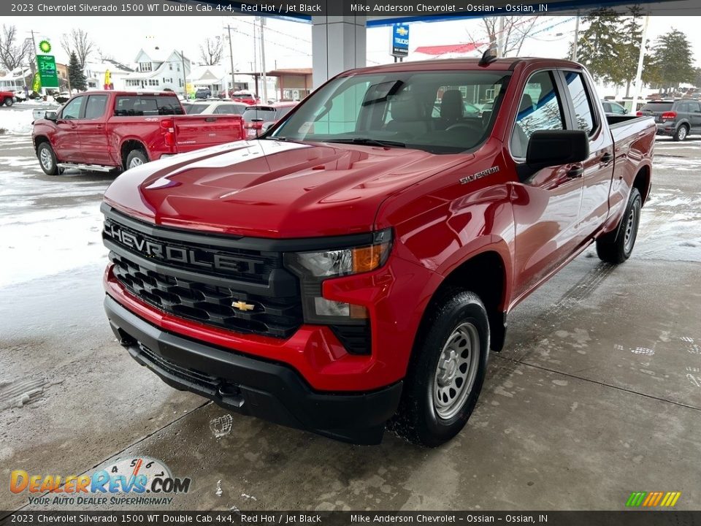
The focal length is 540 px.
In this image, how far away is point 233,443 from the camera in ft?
8.97

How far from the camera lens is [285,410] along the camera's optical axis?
2.11 meters

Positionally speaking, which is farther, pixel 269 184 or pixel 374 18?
pixel 374 18

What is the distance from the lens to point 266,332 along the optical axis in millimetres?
2133

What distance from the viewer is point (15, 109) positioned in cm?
4072

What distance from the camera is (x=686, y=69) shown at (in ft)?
196

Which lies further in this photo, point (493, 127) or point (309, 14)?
point (309, 14)

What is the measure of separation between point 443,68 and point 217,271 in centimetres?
215

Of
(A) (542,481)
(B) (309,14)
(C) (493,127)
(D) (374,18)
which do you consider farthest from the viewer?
(D) (374,18)

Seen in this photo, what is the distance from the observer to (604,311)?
4.40 meters

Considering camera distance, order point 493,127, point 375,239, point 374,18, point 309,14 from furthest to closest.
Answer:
point 374,18, point 309,14, point 493,127, point 375,239

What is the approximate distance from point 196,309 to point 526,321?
9.13ft

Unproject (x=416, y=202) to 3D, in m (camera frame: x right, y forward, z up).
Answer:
(0.27, 2.18, 0.24)

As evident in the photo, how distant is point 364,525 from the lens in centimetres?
222

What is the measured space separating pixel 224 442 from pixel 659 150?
19.0 m

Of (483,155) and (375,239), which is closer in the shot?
(375,239)

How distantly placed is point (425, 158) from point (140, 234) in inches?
55.0

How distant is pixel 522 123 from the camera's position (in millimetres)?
3076

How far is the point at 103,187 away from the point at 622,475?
34.1ft

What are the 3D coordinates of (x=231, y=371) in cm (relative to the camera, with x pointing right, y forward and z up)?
(-47, 214, -43)

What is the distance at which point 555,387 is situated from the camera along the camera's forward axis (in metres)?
3.23

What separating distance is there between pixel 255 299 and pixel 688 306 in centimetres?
398

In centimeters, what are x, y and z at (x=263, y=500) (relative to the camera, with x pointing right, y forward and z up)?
(-38, 236, -104)
